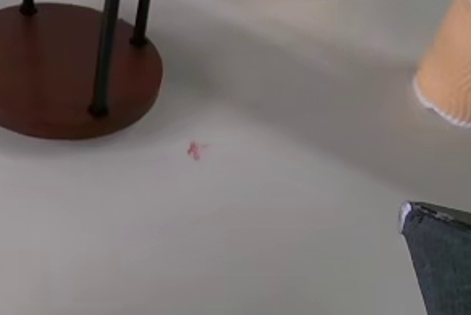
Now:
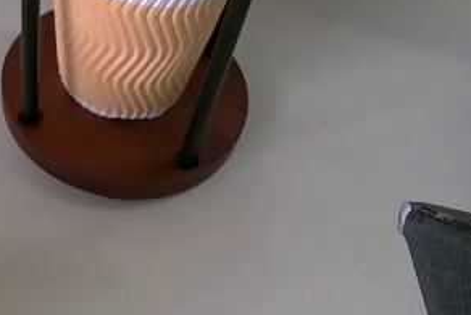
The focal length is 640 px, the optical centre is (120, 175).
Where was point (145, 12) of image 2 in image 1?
moved
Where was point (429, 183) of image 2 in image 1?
out of view
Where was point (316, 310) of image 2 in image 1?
out of view
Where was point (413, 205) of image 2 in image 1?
on the gripper
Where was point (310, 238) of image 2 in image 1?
out of view
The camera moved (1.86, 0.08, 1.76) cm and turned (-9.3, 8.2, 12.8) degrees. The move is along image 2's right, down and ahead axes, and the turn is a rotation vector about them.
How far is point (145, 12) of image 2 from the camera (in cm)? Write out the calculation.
Match in image 1: it moved, so can't triangulate
Depth by eye ≈ 19.6 cm
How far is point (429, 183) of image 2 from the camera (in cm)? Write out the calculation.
Match in image 1: out of view, so can't triangulate
Depth by eye ≈ 26.0 cm
